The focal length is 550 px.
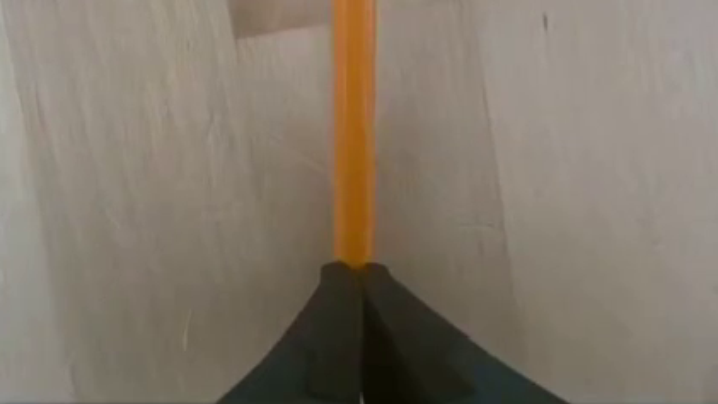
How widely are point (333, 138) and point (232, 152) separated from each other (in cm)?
1.7

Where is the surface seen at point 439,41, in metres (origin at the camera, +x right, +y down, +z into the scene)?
(0.013, -0.026, 0.090)

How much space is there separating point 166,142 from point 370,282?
42 mm

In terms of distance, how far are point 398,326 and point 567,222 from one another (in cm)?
3.5

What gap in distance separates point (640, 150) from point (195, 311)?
7.9 centimetres

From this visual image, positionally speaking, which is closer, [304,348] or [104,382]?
[304,348]

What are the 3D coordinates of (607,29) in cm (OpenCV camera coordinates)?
(4.0, -2.8, 9.2)

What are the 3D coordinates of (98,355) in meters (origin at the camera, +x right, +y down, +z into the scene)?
(-0.048, 0.028, 0.097)

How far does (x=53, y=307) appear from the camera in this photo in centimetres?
9.6

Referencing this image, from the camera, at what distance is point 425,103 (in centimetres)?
9.1

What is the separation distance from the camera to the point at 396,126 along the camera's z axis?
91mm

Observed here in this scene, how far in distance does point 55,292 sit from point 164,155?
34 mm

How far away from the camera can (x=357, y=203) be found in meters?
0.09

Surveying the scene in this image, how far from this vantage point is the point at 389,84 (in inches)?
3.56

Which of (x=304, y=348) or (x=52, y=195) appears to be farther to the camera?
(x=52, y=195)

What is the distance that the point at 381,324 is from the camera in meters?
0.08

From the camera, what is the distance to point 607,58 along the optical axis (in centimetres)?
9.3

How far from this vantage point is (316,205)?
0.09 meters

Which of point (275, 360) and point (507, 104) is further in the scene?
point (507, 104)

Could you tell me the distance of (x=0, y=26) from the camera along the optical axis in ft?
0.30

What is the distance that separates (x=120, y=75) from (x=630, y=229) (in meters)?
0.09
